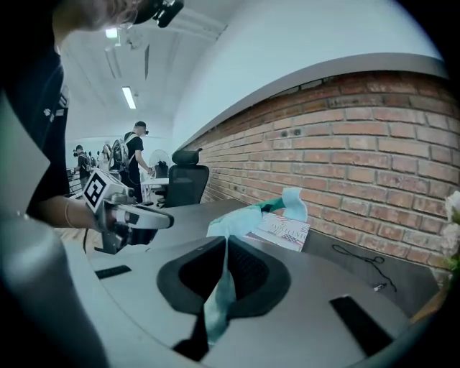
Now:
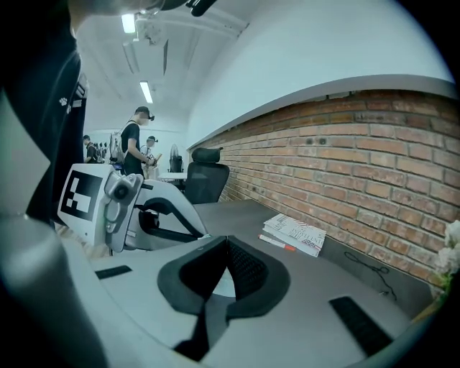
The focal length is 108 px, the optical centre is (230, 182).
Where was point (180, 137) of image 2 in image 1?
[165, 143]
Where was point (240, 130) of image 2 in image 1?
[219, 130]
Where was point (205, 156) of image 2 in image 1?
[185, 158]
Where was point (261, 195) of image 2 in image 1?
[243, 193]
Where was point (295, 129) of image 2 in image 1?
[269, 123]
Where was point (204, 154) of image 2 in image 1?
[183, 156]
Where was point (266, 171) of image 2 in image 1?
[245, 169]
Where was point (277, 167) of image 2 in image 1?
[255, 163]
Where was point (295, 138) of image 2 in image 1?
[270, 132]
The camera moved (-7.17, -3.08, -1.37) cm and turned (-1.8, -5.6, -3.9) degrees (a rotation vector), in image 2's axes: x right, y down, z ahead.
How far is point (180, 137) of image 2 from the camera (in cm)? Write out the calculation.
In image 1: (165, 143)
Lens distortion: too large to triangulate
Depth by eye ~ 397.2 cm
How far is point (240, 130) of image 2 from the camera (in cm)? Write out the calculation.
In image 1: (219, 130)
Lens distortion: small
With the camera's turn undone = (219, 130) rotated by (1.8, 5.6, 3.9) degrees = (233, 126)
Disparity in x = 233 - 240 = -7 px, too small to triangulate
Depth by eye ~ 105.6 cm
